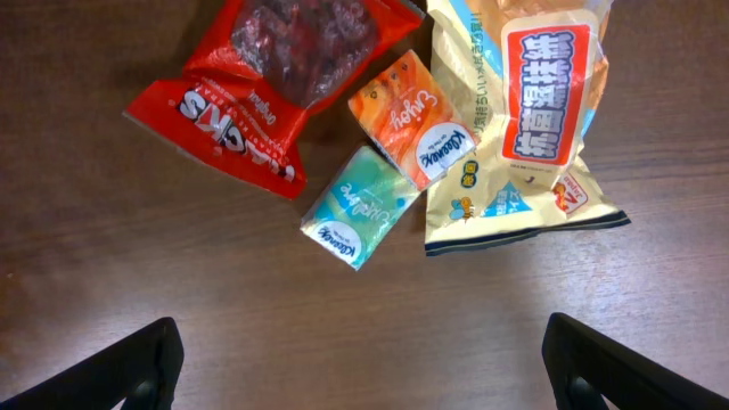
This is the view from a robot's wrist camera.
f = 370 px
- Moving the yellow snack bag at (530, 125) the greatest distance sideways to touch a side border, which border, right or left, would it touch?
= left
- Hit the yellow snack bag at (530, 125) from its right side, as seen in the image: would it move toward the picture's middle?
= yes
